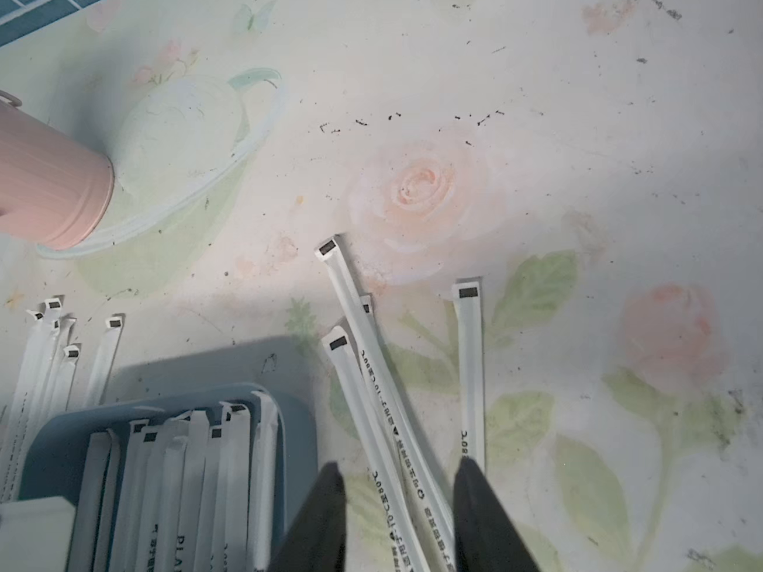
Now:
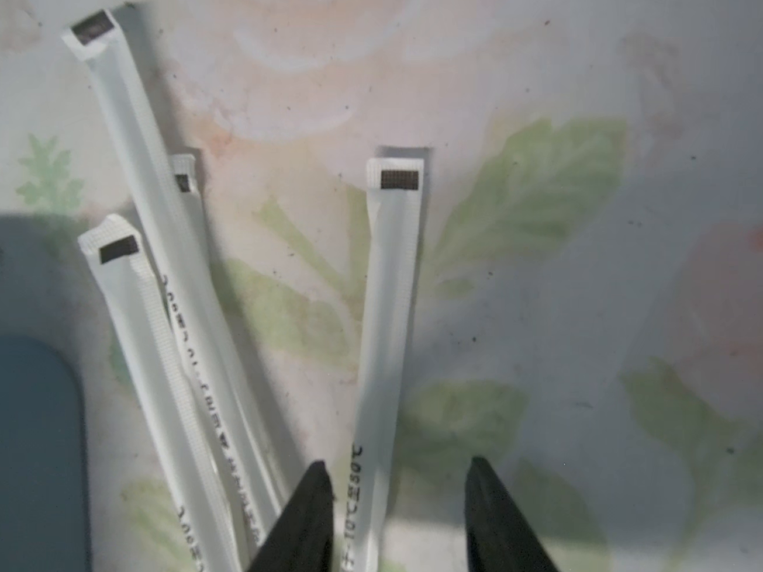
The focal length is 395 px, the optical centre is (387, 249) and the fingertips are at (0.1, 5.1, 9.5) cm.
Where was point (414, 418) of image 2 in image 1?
[493, 416]
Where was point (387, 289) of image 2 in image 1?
[469, 347]
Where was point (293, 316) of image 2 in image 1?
[422, 369]
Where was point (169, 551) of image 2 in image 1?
[363, 517]
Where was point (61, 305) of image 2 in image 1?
[304, 379]
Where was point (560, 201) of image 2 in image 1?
[549, 292]
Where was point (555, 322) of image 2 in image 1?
[560, 353]
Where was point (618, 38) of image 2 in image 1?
[562, 215]
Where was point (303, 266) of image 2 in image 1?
[425, 342]
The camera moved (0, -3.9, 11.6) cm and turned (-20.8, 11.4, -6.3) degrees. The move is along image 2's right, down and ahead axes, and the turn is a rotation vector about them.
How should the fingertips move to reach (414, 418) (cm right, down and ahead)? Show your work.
Match in image 1: (493, 416)
Lens distortion: small
Corrected for the turn = (493, 416) rotated by (20.8, -11.4, 6.3) degrees = (397, 266)
Disparity in y = 266 - 418 = -152 px
Pixels from centre = 266 - 249 = 17 px
Depth = (focal length × move down - pixels from centre × move ahead) / disparity = (395 × (-3.9) - 17 × 11.6) / (-152) = (-1540.5 - 197.2) / (-152) = -1737.7 / (-152) = 11.4 cm
Right of the camera ≈ 0.8 cm
Down from the camera ≈ 4.5 cm
From the fingertips = (right, down, depth) - fingertips = (0.8, 4.5, 11.4) - (0.1, 5.1, 9.5) = (0.7, -0.6, 1.9) cm
Between the fingers? no
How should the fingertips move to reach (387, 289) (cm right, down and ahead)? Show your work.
Match in image 1: (469, 347)
Lens distortion: small, but non-square pixels can throw off triangulation
Depth by eye ≈ 11.0 cm
Right of the camera = (x - centre x) × depth / focal length = (387 - 387) × 11.0 / 395 = 0.0 cm
Down from the camera = (y - centre y) × depth / focal length = (289 - 249) × 11.0 / 395 = 1.1 cm
From the fingertips = (right, down, depth) - fingertips = (0.0, 1.1, 11.0) - (0.1, 5.1, 9.5) = (-0.1, -4.0, 1.5) cm
Between the fingers? no
